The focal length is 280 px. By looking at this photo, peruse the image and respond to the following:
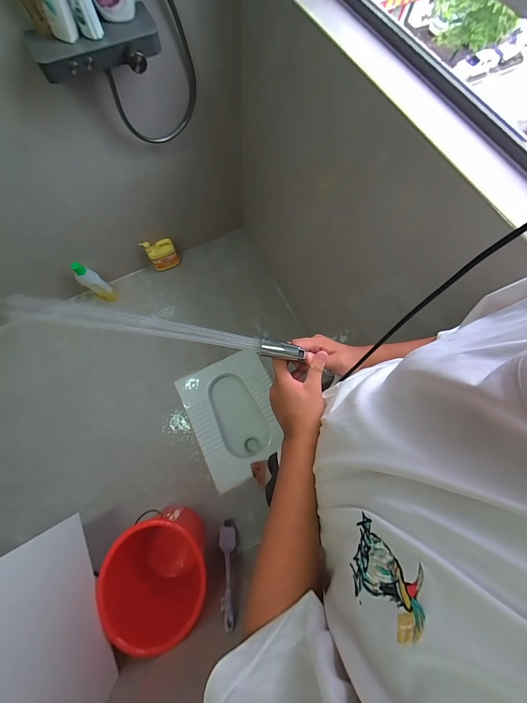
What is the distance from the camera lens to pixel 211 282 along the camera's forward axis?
1593mm

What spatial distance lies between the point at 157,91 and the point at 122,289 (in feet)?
3.291

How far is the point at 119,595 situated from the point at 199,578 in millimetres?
295

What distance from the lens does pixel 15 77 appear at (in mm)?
556

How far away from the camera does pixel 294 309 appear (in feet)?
5.320

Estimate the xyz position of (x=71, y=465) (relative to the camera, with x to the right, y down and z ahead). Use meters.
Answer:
(-0.889, 0.505, 1.277)

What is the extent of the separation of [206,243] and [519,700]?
5.674ft

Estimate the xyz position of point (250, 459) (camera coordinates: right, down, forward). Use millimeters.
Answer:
(-74, 509, 1434)

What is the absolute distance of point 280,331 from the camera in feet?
5.397

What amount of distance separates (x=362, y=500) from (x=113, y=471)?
56.58 inches

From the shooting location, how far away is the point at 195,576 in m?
1.187

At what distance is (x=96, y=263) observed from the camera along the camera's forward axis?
127.9 centimetres

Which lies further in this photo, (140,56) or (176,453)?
(176,453)

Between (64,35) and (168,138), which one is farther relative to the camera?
(168,138)

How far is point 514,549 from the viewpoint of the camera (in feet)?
0.452

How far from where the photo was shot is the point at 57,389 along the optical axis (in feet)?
4.099

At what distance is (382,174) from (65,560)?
1912mm

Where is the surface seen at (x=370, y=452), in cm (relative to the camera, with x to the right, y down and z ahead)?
(8.9, 8.1, 25.2)

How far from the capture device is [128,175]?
97.9 centimetres

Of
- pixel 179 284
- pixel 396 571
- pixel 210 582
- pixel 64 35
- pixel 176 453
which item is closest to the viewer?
pixel 396 571

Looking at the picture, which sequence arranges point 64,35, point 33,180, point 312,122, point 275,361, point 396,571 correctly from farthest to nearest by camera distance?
1. point 312,122
2. point 33,180
3. point 64,35
4. point 275,361
5. point 396,571

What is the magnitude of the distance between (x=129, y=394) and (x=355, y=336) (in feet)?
4.196

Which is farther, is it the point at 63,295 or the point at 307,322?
the point at 307,322
